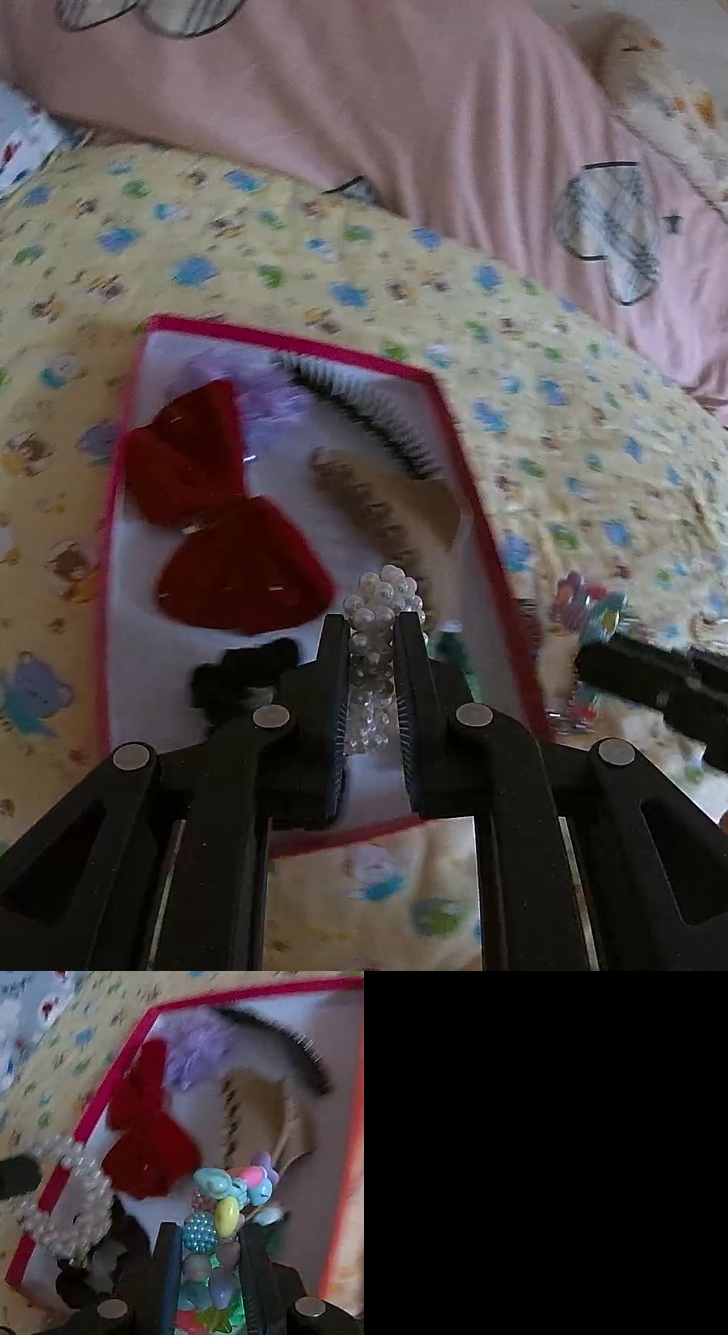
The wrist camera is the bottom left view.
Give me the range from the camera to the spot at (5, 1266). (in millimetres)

294 millimetres

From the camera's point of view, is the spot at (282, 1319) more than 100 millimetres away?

No

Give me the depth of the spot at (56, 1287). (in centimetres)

23.8 centimetres

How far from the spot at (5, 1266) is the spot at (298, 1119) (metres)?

0.258 metres

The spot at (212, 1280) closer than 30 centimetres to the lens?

Yes

